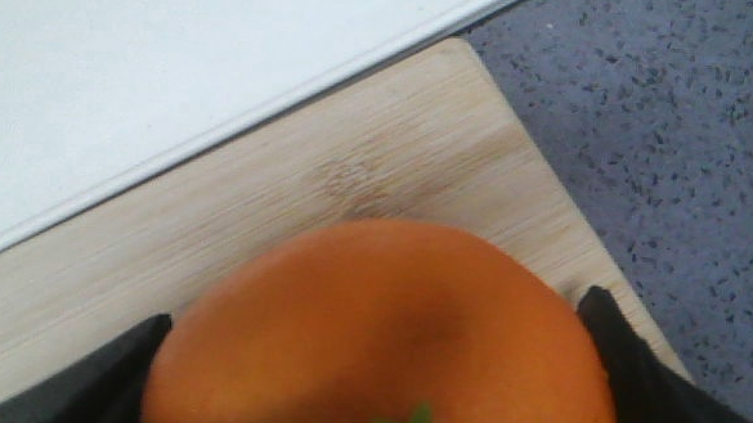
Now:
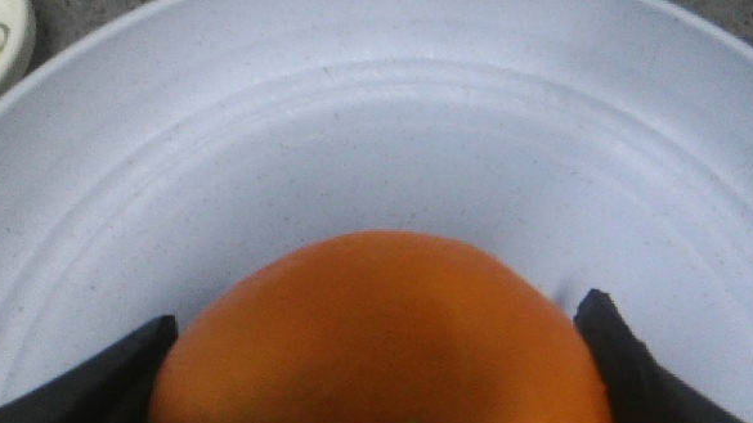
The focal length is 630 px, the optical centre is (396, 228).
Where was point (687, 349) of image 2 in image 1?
out of view
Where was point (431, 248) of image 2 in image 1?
moved
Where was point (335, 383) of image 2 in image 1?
moved
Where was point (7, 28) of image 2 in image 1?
out of view
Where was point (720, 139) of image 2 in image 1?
out of view
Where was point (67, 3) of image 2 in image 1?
out of view
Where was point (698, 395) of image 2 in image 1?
on the gripper
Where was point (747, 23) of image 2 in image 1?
out of view
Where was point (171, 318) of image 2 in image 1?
on the gripper
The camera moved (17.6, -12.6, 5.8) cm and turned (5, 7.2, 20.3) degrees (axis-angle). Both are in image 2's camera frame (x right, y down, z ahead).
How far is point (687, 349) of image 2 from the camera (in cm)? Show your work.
Match in image 1: out of view, so can't triangulate
Depth ≈ 13.8 cm
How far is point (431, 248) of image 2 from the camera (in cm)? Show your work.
Match in image 1: it moved, so can't triangulate
Depth ≈ 9.1 cm
